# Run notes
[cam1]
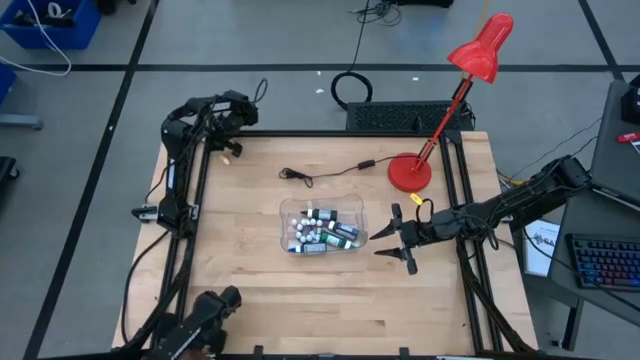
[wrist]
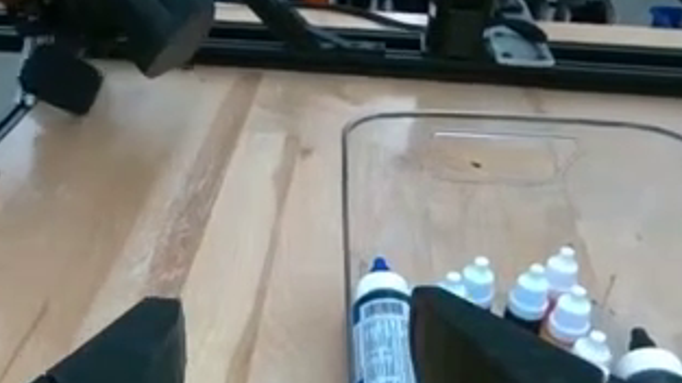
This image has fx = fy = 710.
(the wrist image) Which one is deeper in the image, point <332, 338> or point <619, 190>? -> point <619, 190>
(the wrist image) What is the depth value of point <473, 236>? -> 0.451 m
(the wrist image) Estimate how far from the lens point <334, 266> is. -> 0.413 m
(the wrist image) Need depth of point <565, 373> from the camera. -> 0.080 m
